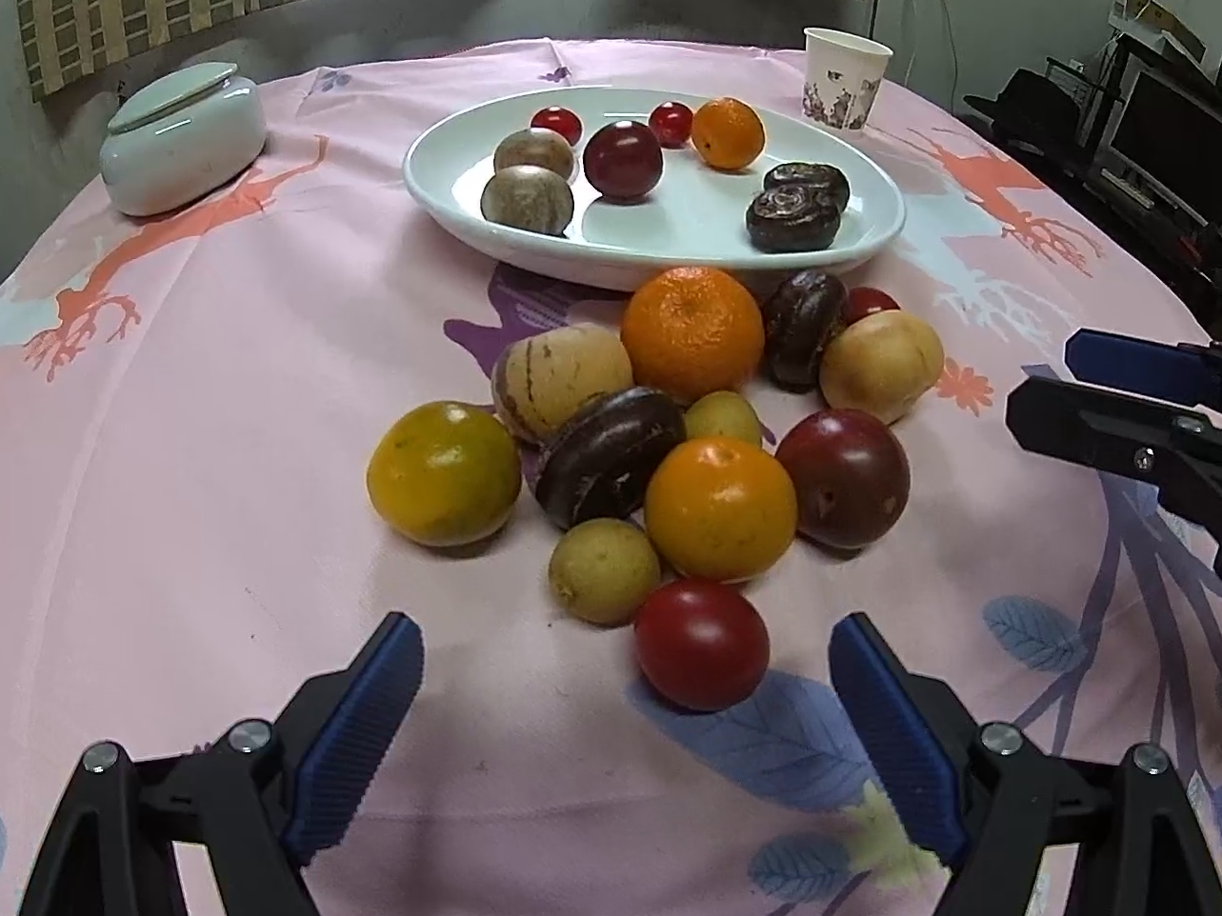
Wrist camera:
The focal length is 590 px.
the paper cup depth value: 34.7 centimeters
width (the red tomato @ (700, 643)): 3.0 centimeters
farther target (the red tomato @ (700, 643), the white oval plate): The white oval plate
